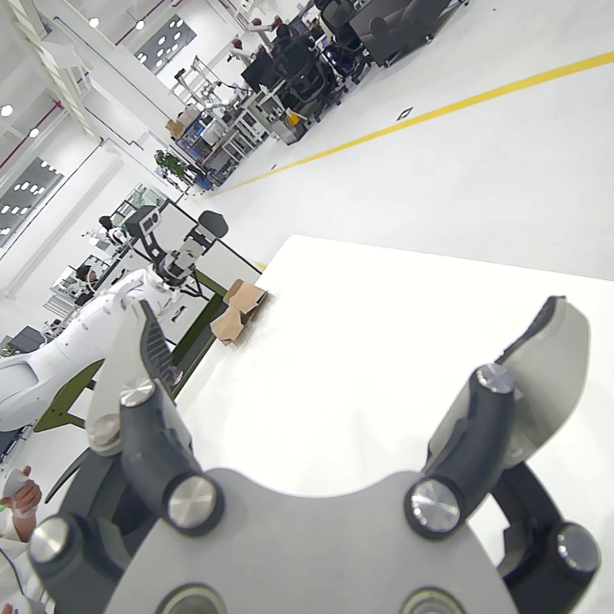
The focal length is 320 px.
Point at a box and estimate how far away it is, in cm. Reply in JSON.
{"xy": [243, 298], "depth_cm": 73.6}
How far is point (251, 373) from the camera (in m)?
0.608
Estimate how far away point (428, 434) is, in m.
0.315
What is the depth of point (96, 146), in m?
5.786
